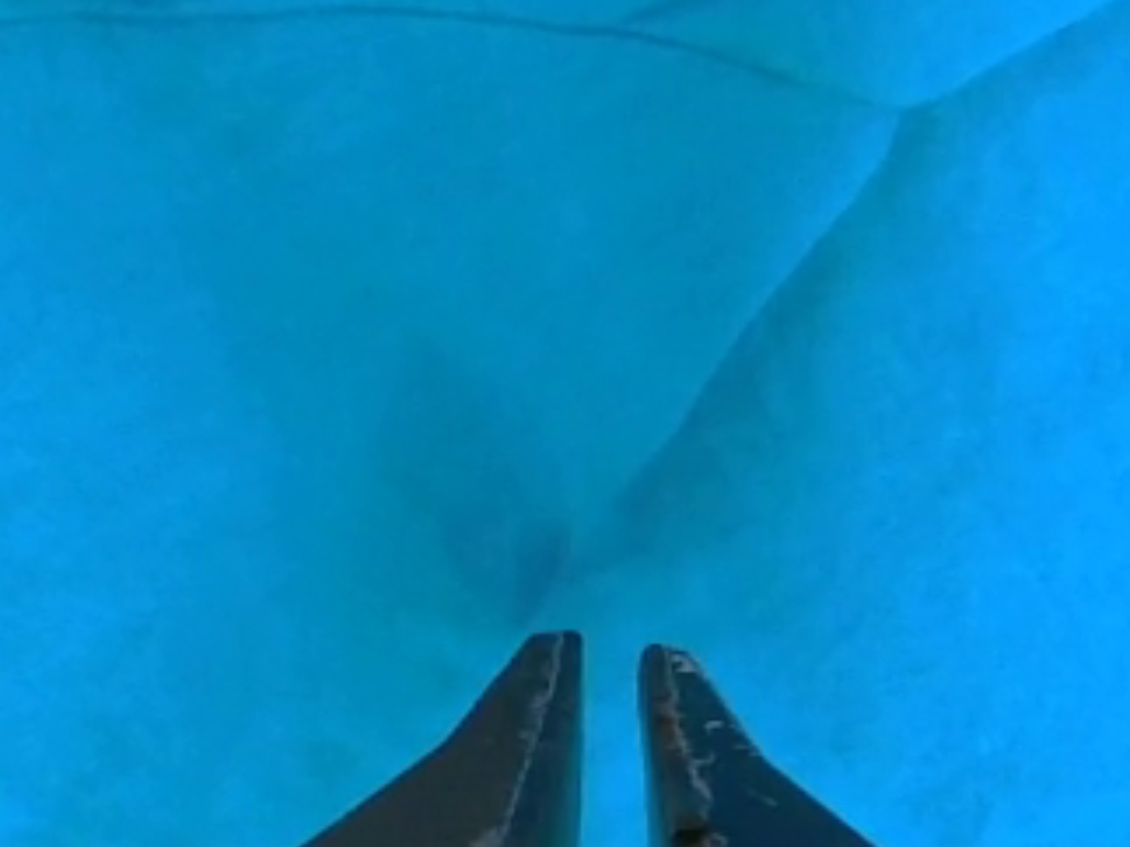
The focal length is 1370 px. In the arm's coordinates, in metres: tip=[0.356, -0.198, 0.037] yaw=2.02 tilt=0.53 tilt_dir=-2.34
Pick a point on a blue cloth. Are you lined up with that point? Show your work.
Blue cloth: pixel (1009, 201)
Where the gripper would land: (653, 583)
Gap right in the image ≈ 0.038 m
Gap up in the image ≈ 0.051 m
Image right, in the arm's axes = (cos(yaw), sin(yaw)) = (cos(2.02), sin(2.02)) = (-0.434, 0.901)
Image up, in the arm's axes = (-sin(yaw), cos(yaw)) = (-0.901, -0.434)
Move = gap right × image right + gap up × image up = 0.038 × (-0.434, 0.901) + 0.051 × (-0.901, -0.434) = (-0.062, 0.012) m
Target = tip + move = (0.356, -0.198) + (-0.062, 0.012) = (0.294, -0.186) m
Length of the move = √((-0.062)² + 0.012²) = 0.063 m
Lined up (within 0.02 m)? 0.063 ≥ 0.02, so no
